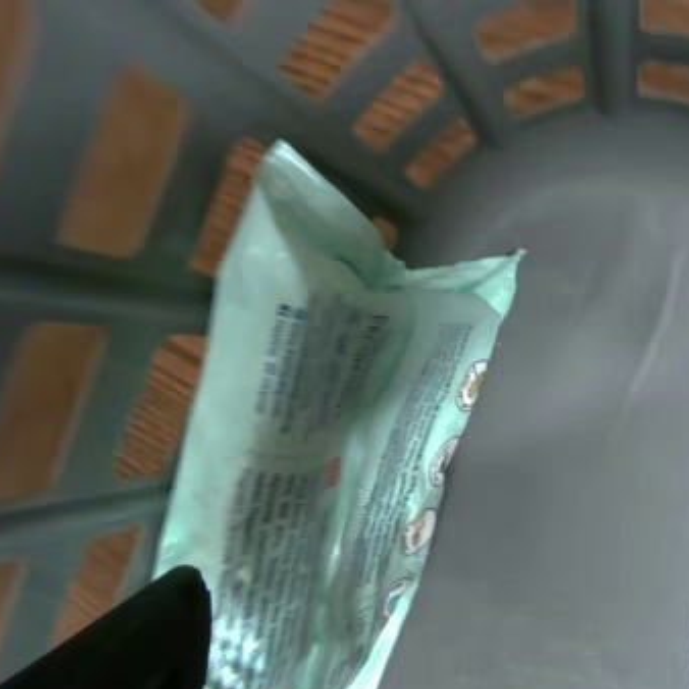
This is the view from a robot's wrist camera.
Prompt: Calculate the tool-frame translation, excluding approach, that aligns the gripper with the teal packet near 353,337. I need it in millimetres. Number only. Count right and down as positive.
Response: (-13, -29)

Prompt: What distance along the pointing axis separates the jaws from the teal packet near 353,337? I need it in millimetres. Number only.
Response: 29

